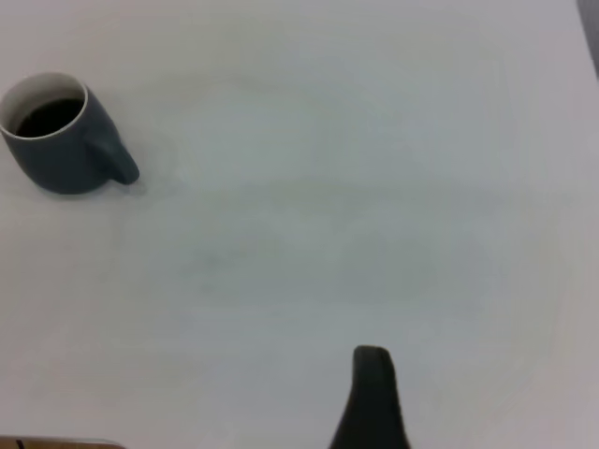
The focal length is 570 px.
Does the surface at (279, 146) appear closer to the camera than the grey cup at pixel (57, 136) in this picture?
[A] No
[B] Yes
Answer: A
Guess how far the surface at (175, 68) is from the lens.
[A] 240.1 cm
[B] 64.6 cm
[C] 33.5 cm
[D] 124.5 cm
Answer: B
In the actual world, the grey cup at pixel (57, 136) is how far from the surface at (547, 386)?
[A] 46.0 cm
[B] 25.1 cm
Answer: A
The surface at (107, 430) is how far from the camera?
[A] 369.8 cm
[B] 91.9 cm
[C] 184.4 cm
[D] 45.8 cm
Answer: D
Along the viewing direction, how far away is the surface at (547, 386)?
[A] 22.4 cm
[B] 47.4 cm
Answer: B
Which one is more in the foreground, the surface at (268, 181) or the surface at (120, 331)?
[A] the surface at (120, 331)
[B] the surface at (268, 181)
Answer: A
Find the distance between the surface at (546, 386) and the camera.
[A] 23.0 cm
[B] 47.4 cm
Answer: B
